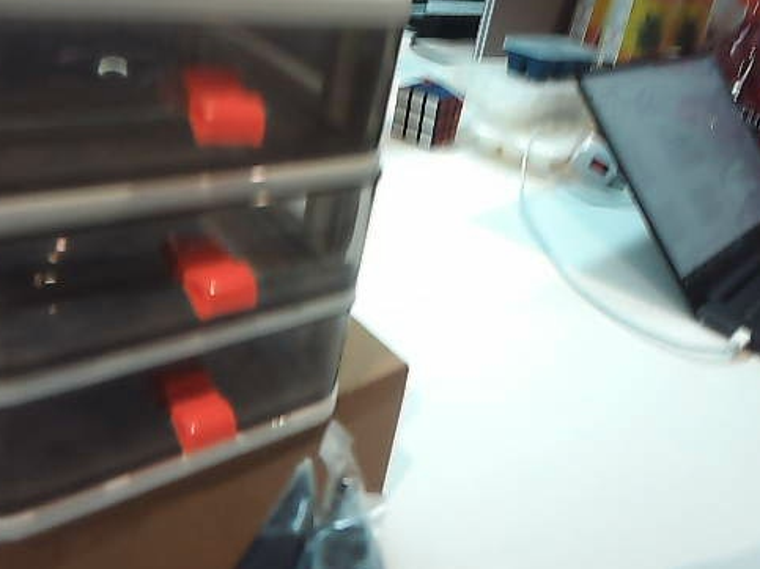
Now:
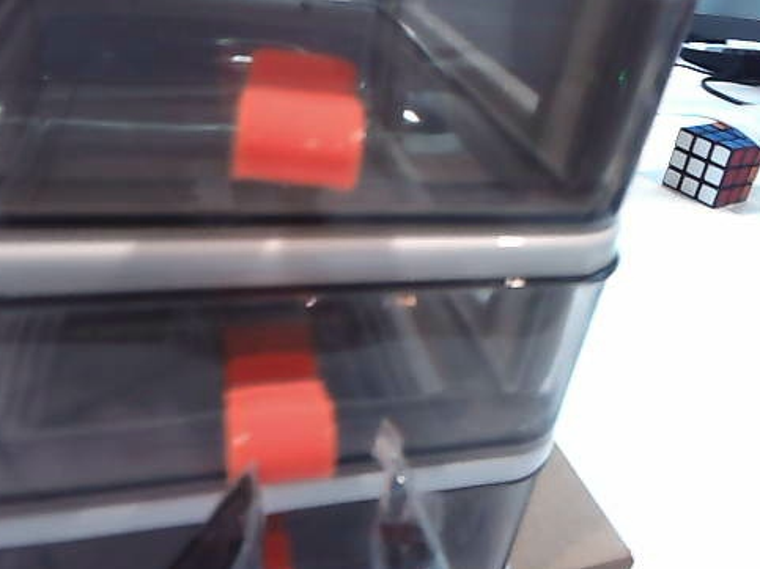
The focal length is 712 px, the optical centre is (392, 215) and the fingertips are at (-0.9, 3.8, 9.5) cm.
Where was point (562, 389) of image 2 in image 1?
[357, 256]
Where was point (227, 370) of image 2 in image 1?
[174, 262]
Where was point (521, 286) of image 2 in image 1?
[330, 194]
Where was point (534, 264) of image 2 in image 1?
[338, 180]
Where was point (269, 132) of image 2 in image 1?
[211, 117]
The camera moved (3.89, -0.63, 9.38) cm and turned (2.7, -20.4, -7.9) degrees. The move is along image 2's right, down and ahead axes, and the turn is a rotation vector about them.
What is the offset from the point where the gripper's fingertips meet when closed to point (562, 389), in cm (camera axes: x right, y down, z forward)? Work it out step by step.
Same point in image 1: (357, 256)
Lens distortion: small
Corrected for the turn = (357, 256) rotated by (-2.7, 20.4, 7.9) degrees = (609, 305)
Disparity in y = 305 - 389 = -84 px
Pixels from centre = 305 - 215 = 90 px
Depth = (focal length * move down - pixels from centre * move ahead) / disparity = (712 * (-0.63) - 90 * 9.38) / (-84) = (-448.56 - 844.2) / (-84) = -1292.76 / (-84) = 15.4 cm
Right of the camera = (x - centre x) * depth / focal length = (562 - 392) * 15.4 / 712 = 3.7 cm
Down from the camera = (y - centre y) * depth / focal length = (389 - 215) * 15.4 / 712 = 3.8 cm
From the fingertips = (right, down, depth) - fingertips = (3.7, 3.8, 15.4) - (-0.9, 3.8, 9.5) = (4.6, 0.0, 5.9) cm
Is that point where the fingertips would close? no
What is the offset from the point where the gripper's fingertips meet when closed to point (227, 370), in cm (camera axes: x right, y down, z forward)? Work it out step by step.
Same point in image 1: (174, 262)
Lens distortion: small
Corrected for the turn = (174, 262) rotated by (-2.7, 20.4, 7.9) degrees = (427, 281)
Disparity in x = 427 - 227 = 200 px
Pixels from centre = 427 - 392 = 35 px
Depth = (focal length * move right - pixels from centre * move ahead) / disparity = (712 * 3.89 - 35 * 9.38) / 200 = (2769.68 - 328.3) / 200 = 2441.38 / 200 = 12.2 cm
Right of the camera = (x - centre x) * depth / focal length = (227 - 392) * 12.2 / 712 = -2.8 cm
Down from the camera = (y - centre y) * depth / focal length = (370 - 215) * 12.2 / 712 = 2.7 cm
From the fingertips = (right, down, depth) - fingertips = (-2.8, 2.7, 12.2) - (-0.9, 3.8, 9.5) = (-1.9, -1.1, 2.7) cm
Is that point where the fingertips would close? no
